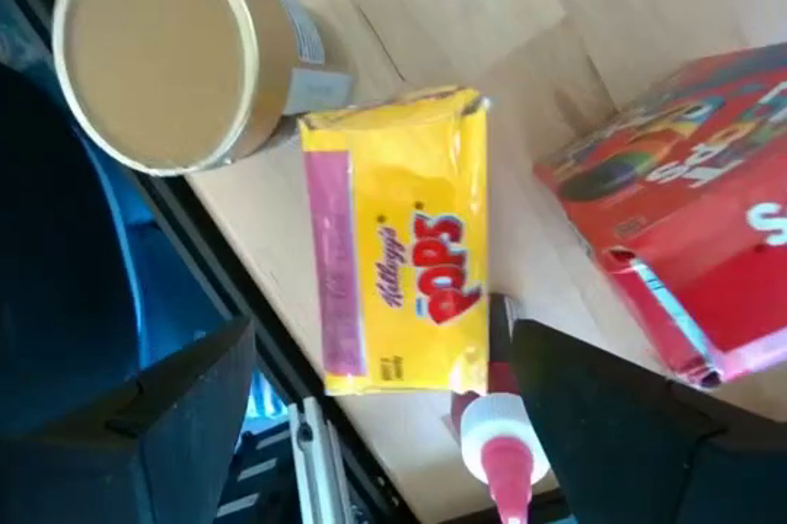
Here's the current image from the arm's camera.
<question>relative position of the red box near (695, 219) wrt fingertips in gripper coords
Report lengths in cm. Leave out the unit. Positive means right and down and forward.</question>
<answer>[+5.8, -3.1, -0.7]</answer>
<question>Which vertical adjustment, up or down in the camera picture, aims the jaws straight at the gold-lidded can near (163, 73)?</question>
<answer>up</answer>
<question>Is the small pink-capped bottle near (499, 446) positioned to the left or right of the gripper in this frame?</question>
<answer>right</answer>
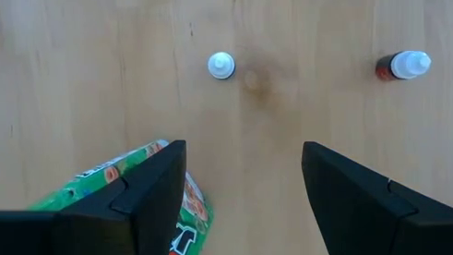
<question>relative position of the green packet near (194, 221) wrt fingertips in gripper coords
Report lengths in cm. Leave out the unit. Use signs: + is right and down and forward.</question>
<answer>[-2.5, +8.6, +6.1]</answer>
